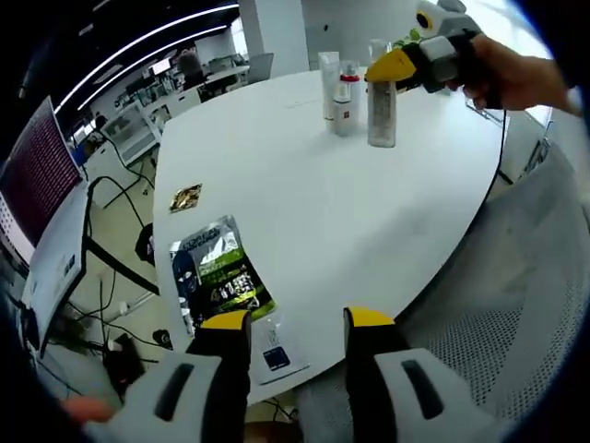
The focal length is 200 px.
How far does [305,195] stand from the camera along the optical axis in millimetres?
290

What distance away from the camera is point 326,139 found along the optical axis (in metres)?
0.385

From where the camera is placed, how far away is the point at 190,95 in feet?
5.237

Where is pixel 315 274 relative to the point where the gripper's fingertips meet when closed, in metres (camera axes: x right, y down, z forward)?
(0.022, 0.009, 0.090)

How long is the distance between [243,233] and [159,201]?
9.62 inches

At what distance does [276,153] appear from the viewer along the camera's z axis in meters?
0.371

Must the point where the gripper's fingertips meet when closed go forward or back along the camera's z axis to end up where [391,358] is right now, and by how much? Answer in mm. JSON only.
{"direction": "back", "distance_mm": 69}

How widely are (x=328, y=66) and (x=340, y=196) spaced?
25.8 cm

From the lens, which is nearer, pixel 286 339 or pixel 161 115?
pixel 286 339

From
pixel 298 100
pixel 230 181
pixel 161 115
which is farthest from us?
pixel 161 115

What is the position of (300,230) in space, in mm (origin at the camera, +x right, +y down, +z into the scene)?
(3, 11, 253)

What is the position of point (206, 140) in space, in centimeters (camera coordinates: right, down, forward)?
(-26.0, -22.8, 47.0)

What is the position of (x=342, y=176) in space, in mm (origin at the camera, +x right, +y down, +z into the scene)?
(72, -74, 307)

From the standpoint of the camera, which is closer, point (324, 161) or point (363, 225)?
point (363, 225)

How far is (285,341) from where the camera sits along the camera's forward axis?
0.564 ft

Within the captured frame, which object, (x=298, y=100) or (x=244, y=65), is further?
(x=244, y=65)

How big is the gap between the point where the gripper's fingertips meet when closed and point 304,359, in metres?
0.093

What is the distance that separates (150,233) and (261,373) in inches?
42.33

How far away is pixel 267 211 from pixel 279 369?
207 mm

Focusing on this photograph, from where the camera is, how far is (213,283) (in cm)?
21.6

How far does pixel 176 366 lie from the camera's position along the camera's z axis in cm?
4.7

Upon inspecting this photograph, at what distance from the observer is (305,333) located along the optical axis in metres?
0.175

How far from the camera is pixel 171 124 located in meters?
0.700

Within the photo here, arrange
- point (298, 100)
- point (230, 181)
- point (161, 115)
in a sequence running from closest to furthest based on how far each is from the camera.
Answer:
point (230, 181), point (298, 100), point (161, 115)

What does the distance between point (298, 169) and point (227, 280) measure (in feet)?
0.705

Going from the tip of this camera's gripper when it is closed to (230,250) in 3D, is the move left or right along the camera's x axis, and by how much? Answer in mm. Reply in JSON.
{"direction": "left", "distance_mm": 88}

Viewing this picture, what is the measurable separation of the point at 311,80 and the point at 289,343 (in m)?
1.032
